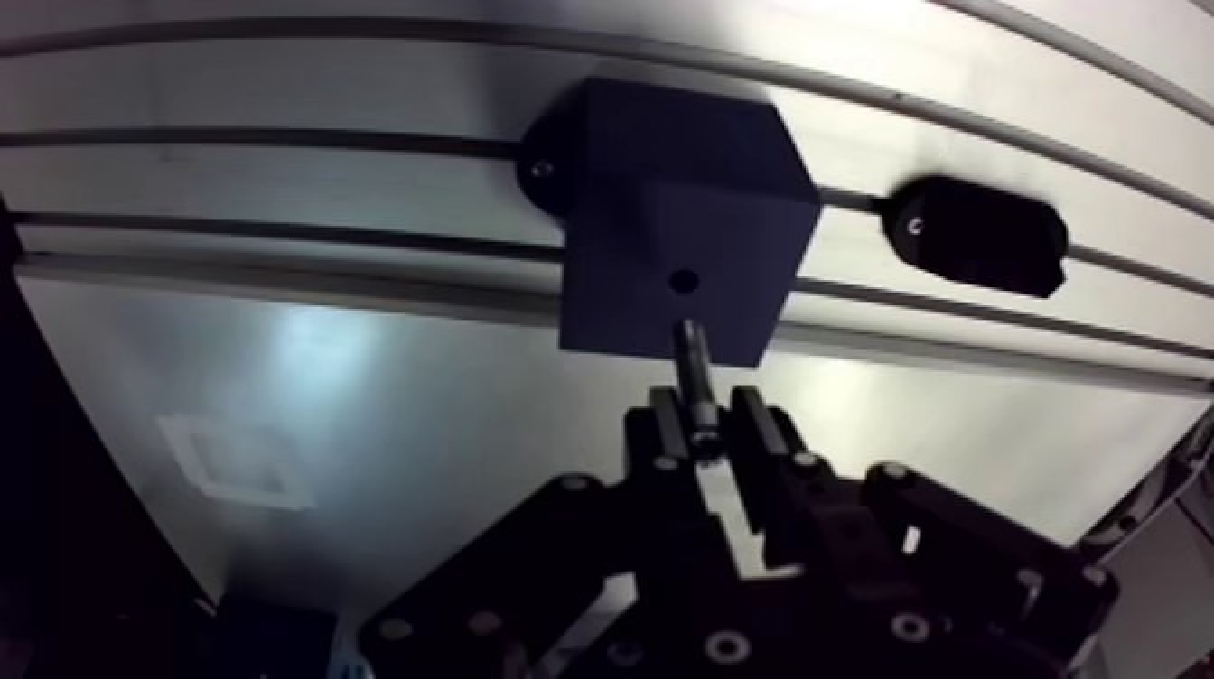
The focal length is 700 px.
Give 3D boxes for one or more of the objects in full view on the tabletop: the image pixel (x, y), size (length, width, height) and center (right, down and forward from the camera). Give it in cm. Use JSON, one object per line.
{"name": "black plastic part", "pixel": [954, 230], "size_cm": [9.9, 3.7, 3.5], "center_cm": [16.9, -4.5, 26.8]}

